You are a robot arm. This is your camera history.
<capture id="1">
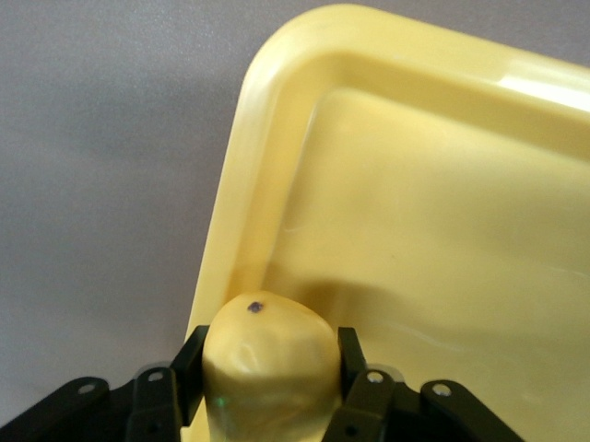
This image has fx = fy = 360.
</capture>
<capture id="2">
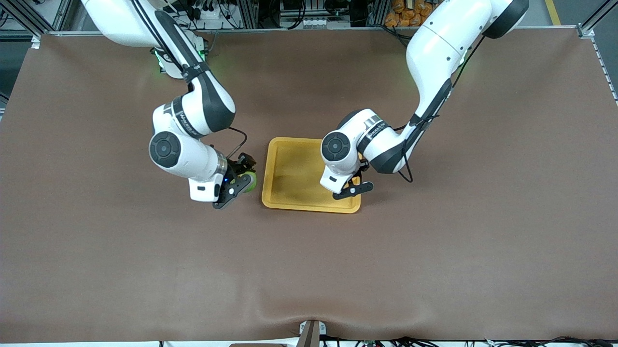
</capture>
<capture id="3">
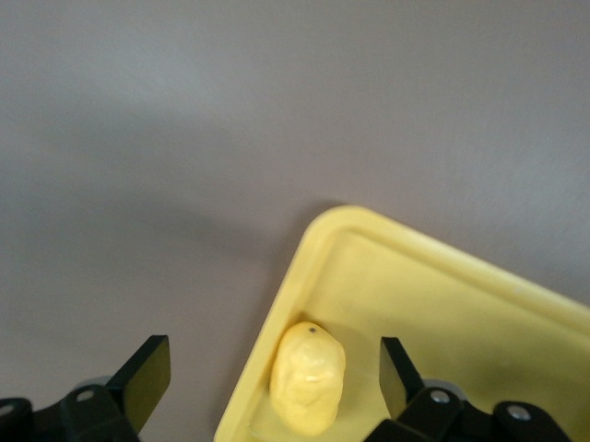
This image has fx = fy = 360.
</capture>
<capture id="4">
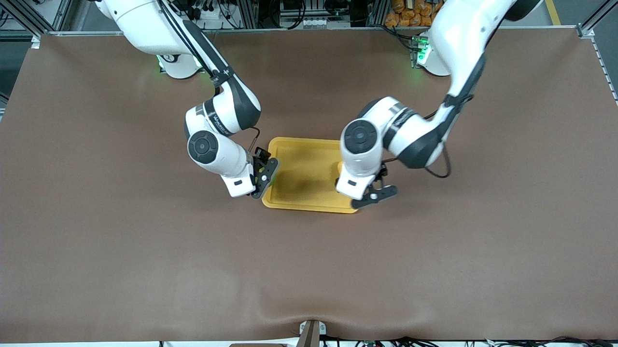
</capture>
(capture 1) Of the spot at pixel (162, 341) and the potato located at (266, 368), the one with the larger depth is the spot at pixel (162, 341).
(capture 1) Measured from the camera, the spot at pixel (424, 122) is 14.4 centimeters away.
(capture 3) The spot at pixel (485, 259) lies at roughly 27.0 centimeters from the camera.
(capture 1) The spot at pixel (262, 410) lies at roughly 12.2 centimeters from the camera.
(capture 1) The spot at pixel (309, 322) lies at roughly 13.6 centimeters from the camera.
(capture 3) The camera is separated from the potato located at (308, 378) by 26.9 centimeters.
